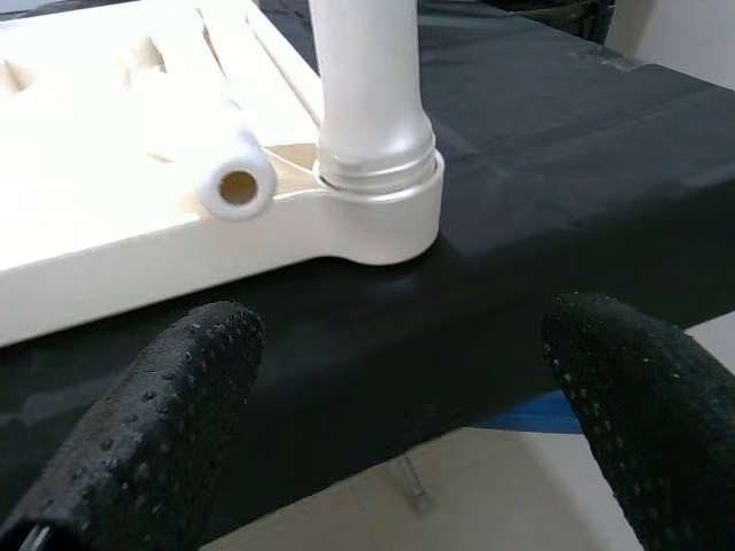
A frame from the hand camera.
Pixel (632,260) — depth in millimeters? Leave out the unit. 226
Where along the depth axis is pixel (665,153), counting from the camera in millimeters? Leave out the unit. 262
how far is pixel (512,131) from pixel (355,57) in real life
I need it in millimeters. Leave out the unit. 163
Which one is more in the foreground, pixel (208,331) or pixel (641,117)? pixel (208,331)
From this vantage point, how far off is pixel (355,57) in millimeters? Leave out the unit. 166
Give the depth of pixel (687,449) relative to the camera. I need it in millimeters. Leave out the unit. 61
